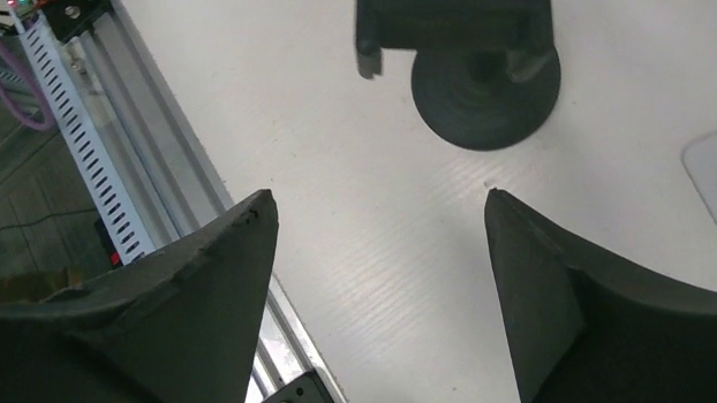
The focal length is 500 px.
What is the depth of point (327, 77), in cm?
42.4
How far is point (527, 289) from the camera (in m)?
0.108
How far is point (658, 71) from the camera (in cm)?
35.0
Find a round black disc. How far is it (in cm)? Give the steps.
Position in the image: (482, 111)
Endpoints: (415, 101), (556, 100)
Size in the image = sqrt((556 - 415)**2 + (101 - 100)**2) = 141 px
Actual size ~ 10.4 cm
Distance = focal length * actual size / size in the image = 500 * 10.4 / 141 = 36.9 cm
